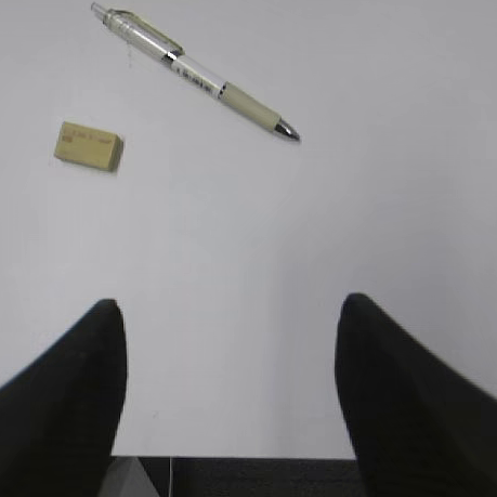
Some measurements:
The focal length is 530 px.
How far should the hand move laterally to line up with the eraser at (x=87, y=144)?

Left 3.2 in

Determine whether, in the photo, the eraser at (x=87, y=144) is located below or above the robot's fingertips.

Above

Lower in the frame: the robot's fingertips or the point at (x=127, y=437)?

The point at (x=127, y=437)

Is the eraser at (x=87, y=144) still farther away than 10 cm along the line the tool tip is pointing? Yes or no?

Yes

